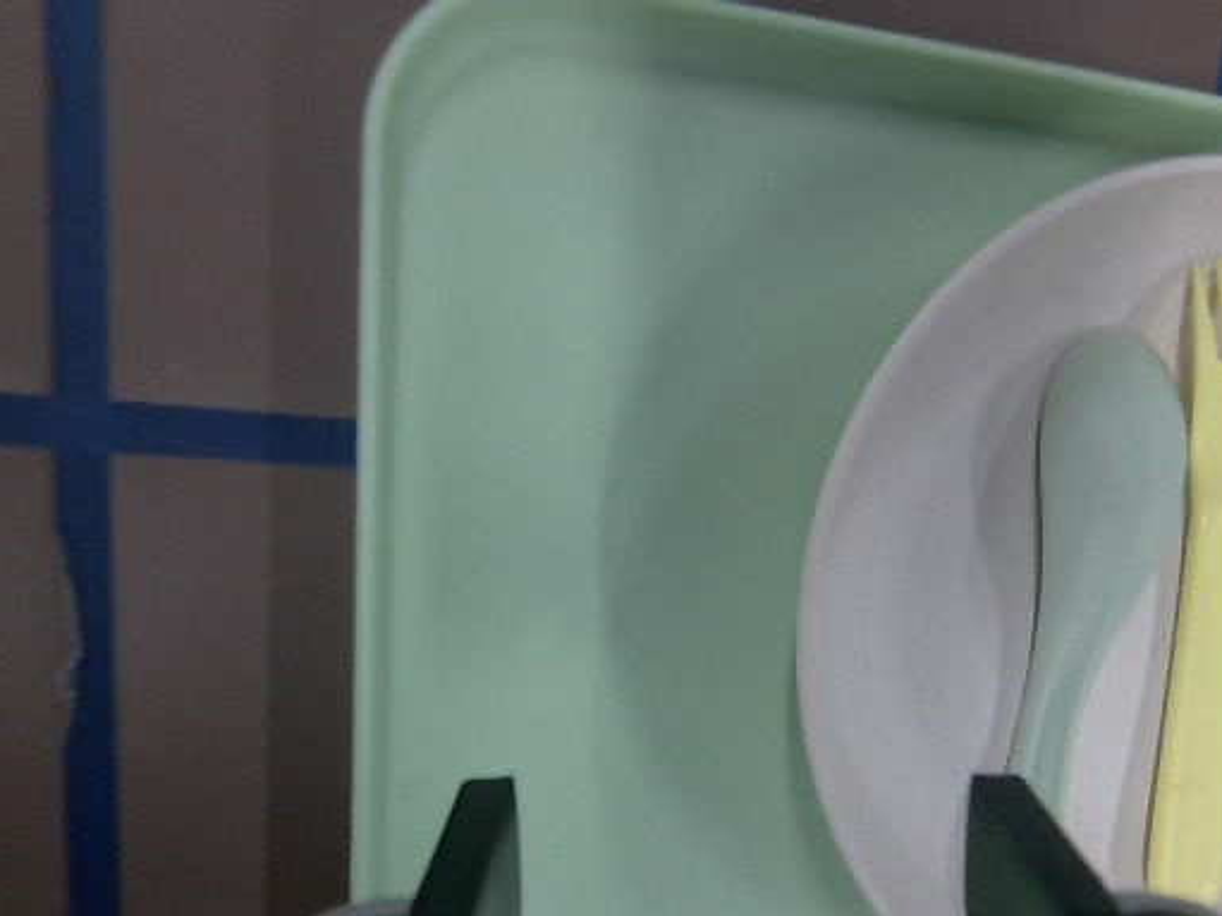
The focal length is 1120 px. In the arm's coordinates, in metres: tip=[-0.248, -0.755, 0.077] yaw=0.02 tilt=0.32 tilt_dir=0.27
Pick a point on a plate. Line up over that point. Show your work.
Plate: at (917, 603)
Spot straight below the gripper: (625, 726)
Error right in the picture ≈ 0.062 m
Error up in the picture ≈ 0.021 m
Picture right, in the arm's axes = (cos(yaw), sin(yaw)) = (cos(0.02), sin(0.02)) = (1.000, 0.020)
Picture up, in the arm's axes = (-sin(yaw), cos(yaw)) = (-0.020, 1.000)
Move = error right × picture right + error up × picture up = 0.062 × (1.000, 0.020) + 0.021 × (-0.020, 1.000) = (0.062, 0.022) m
Goal = tip + move = (-0.248, -0.755) + (0.062, 0.022) = (-0.186, -0.733) m
Distance to move = √(0.062² + 0.022²) = 0.066 m
Lined up before the move (within 0.02 m)? 0.066 ≥ 0.02, so no
